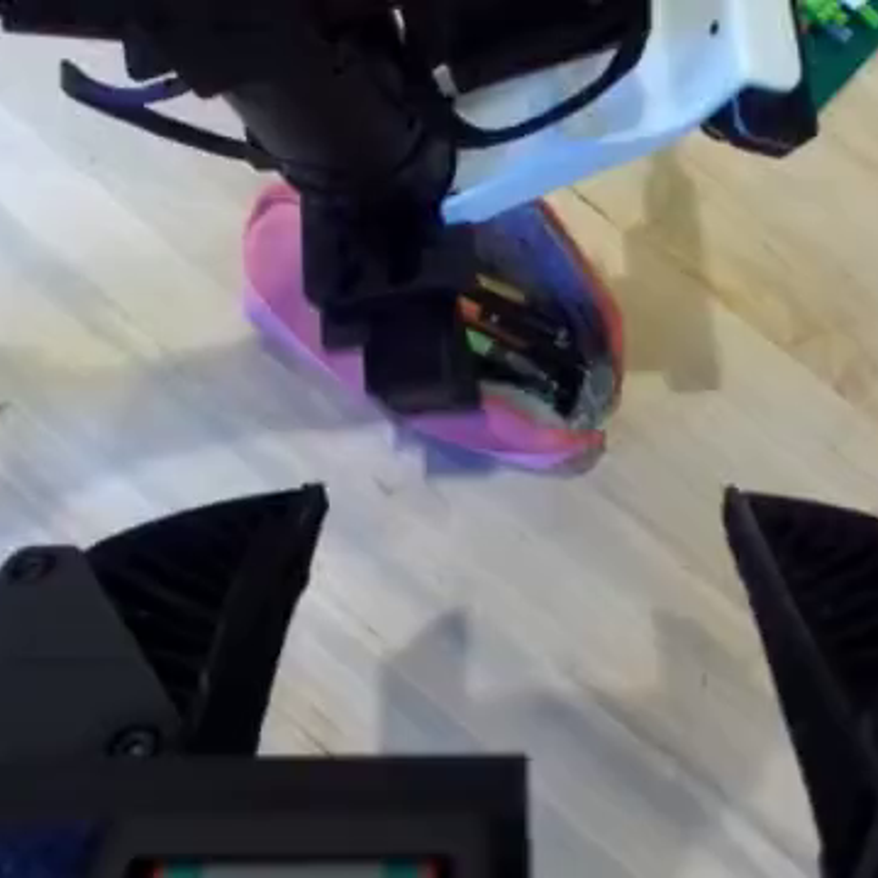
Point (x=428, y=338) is 16.4 cm above the table.
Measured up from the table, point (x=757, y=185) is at 0.0 cm.
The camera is 49.7 cm above the table.
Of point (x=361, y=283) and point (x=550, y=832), point (x=361, y=283) is higher.
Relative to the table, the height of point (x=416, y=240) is 19.1 cm.
